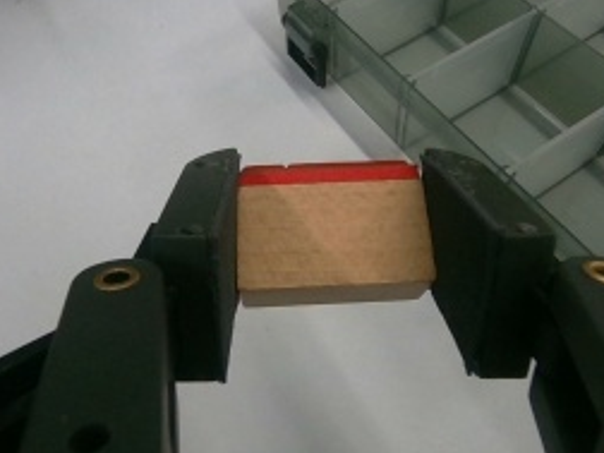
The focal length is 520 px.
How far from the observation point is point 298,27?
0.21m

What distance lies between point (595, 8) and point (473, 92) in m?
0.07

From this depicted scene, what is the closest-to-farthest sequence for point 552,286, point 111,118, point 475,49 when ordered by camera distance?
point 552,286 → point 475,49 → point 111,118

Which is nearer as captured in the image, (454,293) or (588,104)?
(454,293)

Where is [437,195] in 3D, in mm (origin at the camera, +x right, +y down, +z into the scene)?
(24, -6, 91)

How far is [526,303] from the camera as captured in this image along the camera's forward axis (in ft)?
0.25

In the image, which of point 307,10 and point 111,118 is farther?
point 111,118

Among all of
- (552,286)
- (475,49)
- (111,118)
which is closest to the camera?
(552,286)

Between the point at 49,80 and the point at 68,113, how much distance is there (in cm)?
2.7

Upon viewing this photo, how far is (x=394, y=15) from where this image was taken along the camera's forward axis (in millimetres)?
226

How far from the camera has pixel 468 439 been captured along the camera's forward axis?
0.17 metres

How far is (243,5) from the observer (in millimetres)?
268

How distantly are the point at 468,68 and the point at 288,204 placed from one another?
0.13 metres

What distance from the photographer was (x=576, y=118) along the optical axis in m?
0.21

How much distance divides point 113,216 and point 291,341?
0.09 meters

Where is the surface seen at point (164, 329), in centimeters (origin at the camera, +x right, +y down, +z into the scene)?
(-1.6, 1.2, 6.1)

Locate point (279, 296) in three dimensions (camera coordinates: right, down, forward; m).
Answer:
(-0.004, 0.012, 0.095)

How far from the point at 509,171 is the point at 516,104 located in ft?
0.26

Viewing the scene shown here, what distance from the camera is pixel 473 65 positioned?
0.653 feet

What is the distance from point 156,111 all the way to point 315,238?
6.66 inches

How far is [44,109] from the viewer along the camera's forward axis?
243 millimetres

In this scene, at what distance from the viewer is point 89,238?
8.21 inches

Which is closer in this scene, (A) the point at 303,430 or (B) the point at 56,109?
(A) the point at 303,430
